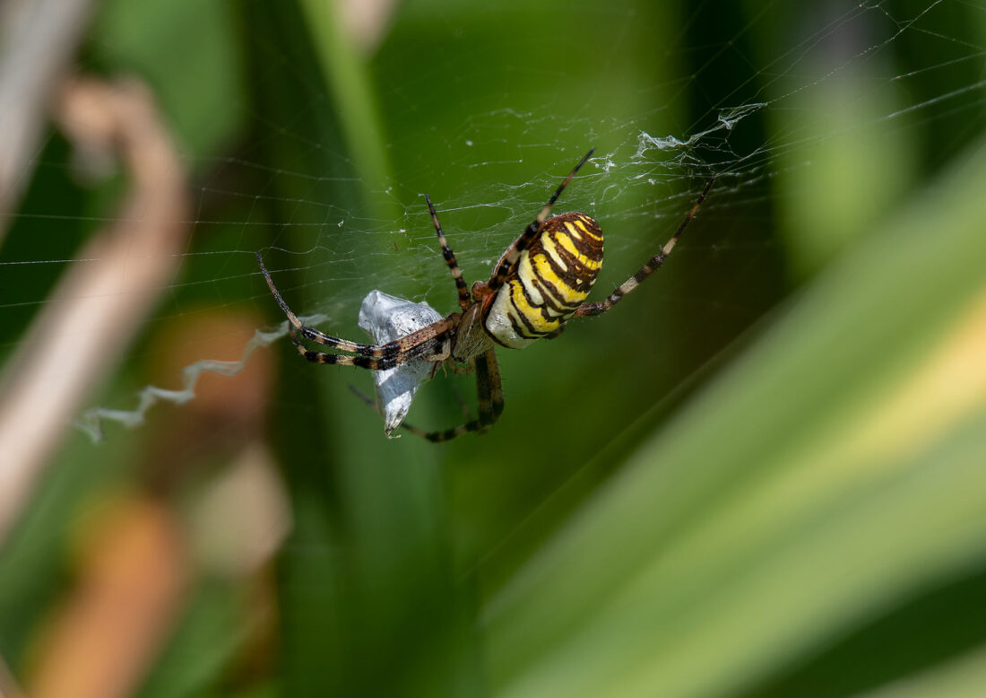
lens-to-wasp spider distance (metres): 0.059
the point at [78, 145] z-depth (metres): 0.057
the point at [120, 16] camera distance (metres): 0.055
